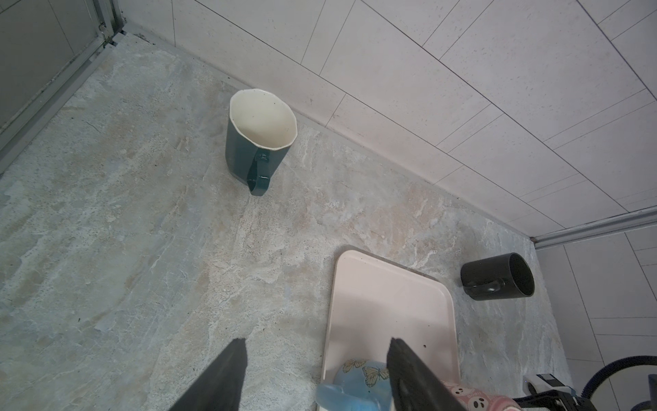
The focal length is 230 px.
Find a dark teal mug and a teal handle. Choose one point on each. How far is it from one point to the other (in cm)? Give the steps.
Dark teal mug: pixel (263, 154), depth ≈ 27.5 cm
Teal handle: pixel (332, 398), depth ≈ 25.1 cm
Difference in the image plane ≈ 26.8 cm
Depth difference = 27.5 - 25.1 = 2.4 cm
Total distance = √(difference in the image plane² + depth difference²) = √(26.8² + 2.4²) = 26.9 cm
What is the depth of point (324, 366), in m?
0.315
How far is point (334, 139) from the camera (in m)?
0.486
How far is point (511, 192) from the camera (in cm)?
61.2
